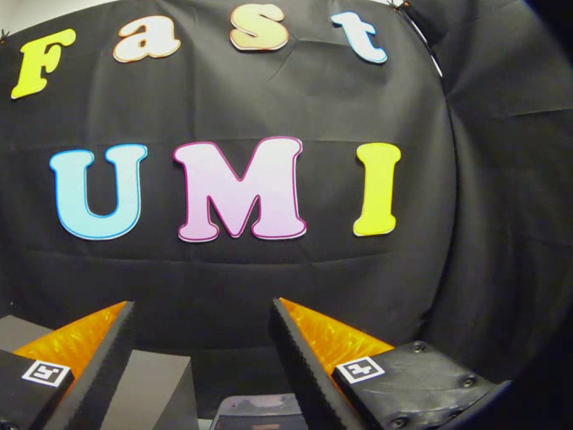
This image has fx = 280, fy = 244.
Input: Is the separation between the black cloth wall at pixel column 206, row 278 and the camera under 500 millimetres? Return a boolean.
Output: False
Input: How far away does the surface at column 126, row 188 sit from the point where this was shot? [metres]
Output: 0.669
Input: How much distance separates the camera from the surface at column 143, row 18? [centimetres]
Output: 62.9
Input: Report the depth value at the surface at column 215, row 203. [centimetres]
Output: 72.7
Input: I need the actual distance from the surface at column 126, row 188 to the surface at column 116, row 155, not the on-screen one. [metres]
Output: 0.117
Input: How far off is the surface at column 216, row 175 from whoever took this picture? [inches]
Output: 28.5
